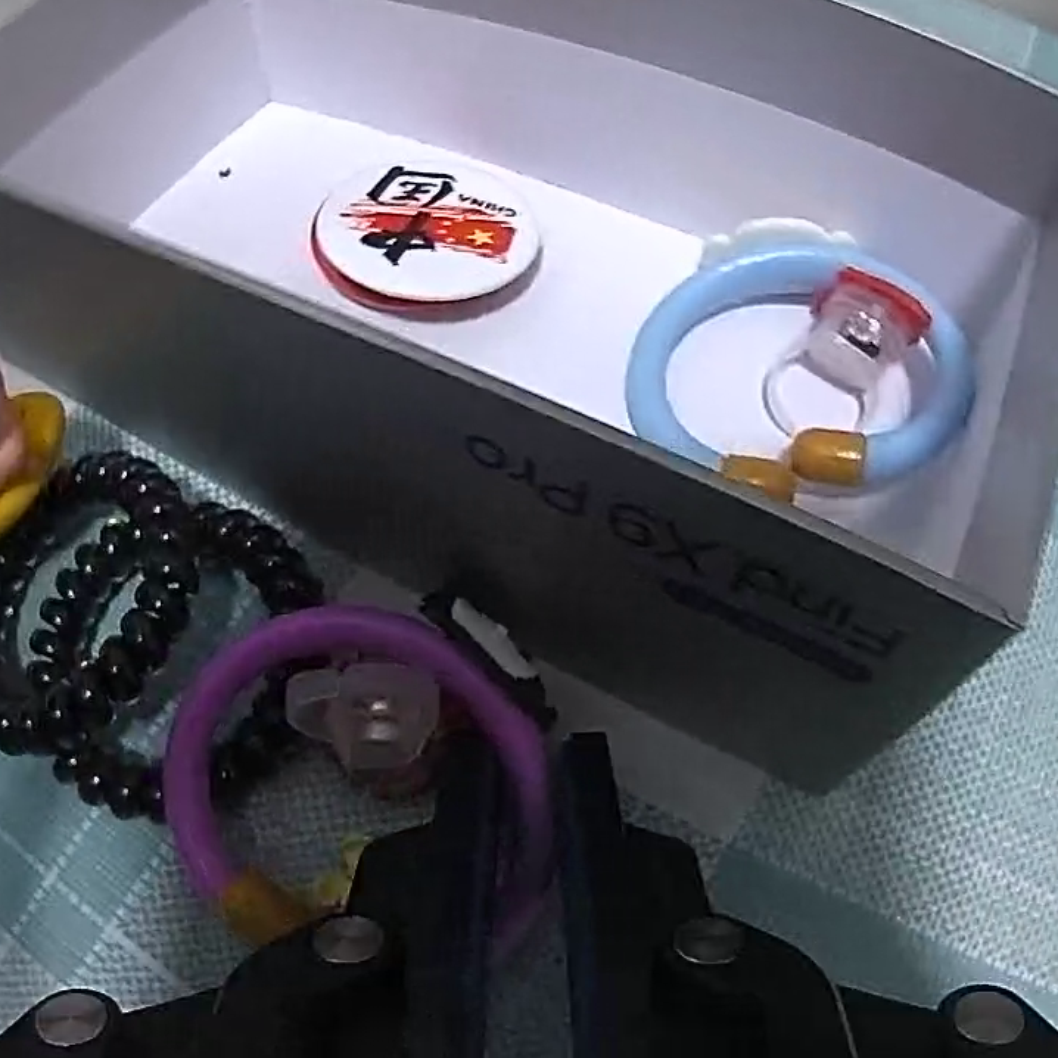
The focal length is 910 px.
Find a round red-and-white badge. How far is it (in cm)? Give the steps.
Pixel: (426, 226)
Edge pixels: (311, 237), (537, 237)
Apparent size = 537 − 311 = 226 px
True size ≈ 4.2 cm
Depth = focal length × true size / apparent size = 910 × 4.2 / 226 = 16.9 cm
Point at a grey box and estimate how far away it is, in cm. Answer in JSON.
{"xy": [800, 625], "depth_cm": 8.7}
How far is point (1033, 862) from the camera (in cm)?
11.6
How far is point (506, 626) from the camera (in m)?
0.130
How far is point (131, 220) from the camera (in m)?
0.183
